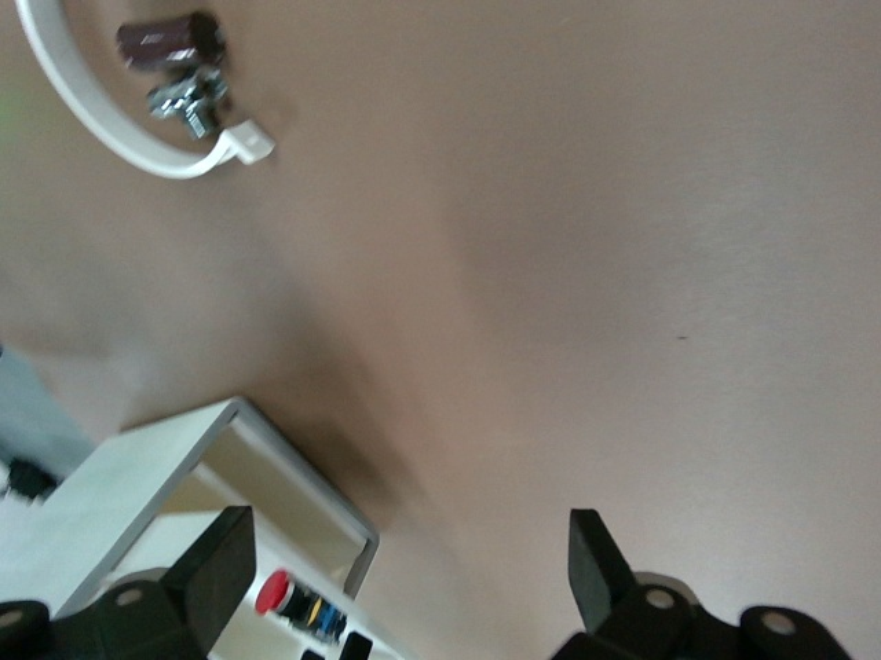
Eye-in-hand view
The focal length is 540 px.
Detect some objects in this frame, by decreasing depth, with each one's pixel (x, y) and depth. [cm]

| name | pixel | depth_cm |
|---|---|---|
| white curved plastic strip | [44, 22] | 35.4 |
| shiny metal fitting | [194, 96] | 34.3 |
| dark brown cylinder | [193, 39] | 31.0 |

